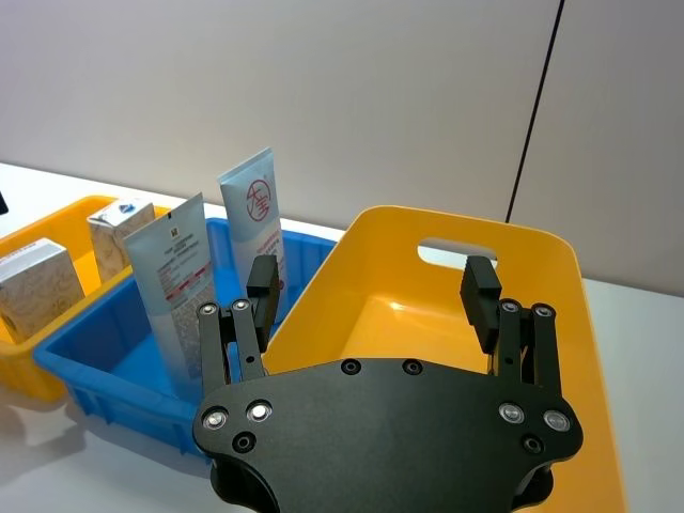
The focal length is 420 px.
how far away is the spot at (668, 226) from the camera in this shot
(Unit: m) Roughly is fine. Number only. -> 0.46
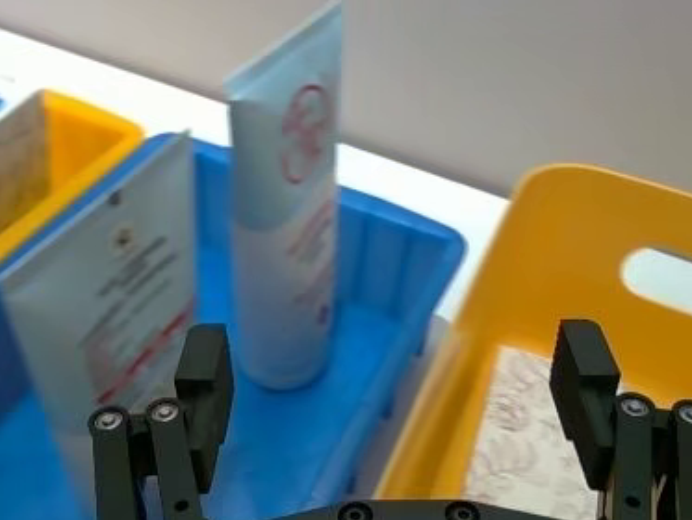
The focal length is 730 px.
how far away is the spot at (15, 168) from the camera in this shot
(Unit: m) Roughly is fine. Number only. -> 0.38
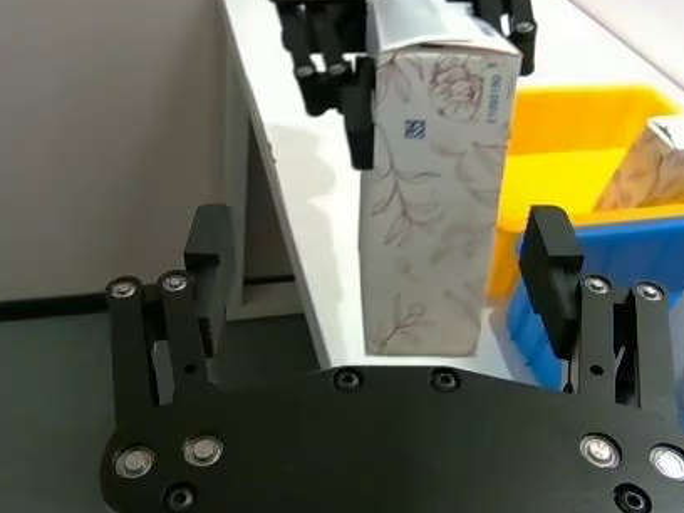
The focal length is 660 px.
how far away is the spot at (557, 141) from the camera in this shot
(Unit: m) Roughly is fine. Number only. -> 0.63
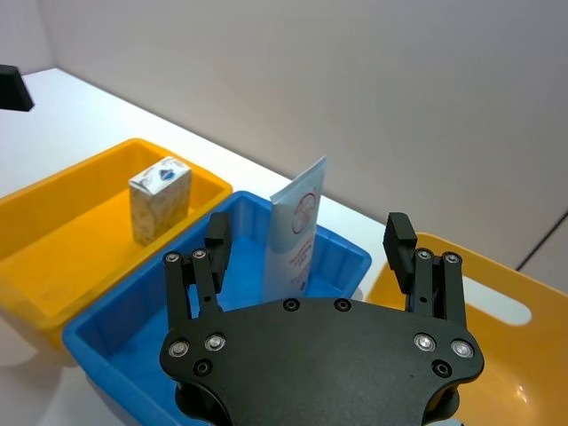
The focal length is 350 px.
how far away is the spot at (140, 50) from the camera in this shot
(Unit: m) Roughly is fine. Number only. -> 0.60
